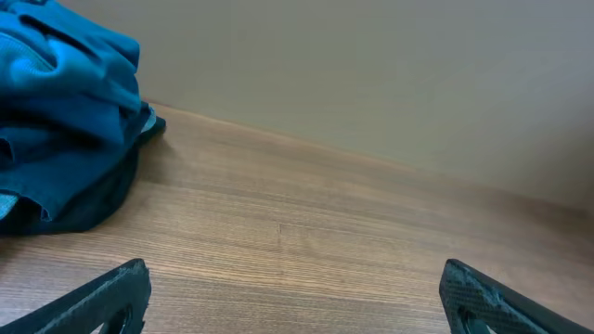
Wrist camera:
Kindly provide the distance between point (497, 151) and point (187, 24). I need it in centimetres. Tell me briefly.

Straight-line distance, point (497, 151) to point (187, 24): 72.6 centimetres.

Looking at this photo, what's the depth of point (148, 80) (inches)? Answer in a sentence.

Measured from the camera, point (148, 80) is 22.0 inches away.

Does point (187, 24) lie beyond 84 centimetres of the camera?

No

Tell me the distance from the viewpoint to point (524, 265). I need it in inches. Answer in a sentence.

From where the picture was taken, point (524, 265) is about 19.5 inches away.

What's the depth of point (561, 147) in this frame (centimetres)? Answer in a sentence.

From where the picture was taken, point (561, 147) is about 72.2 centimetres away.

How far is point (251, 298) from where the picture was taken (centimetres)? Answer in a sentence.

Point (251, 298) is at a depth of 28.7 centimetres.

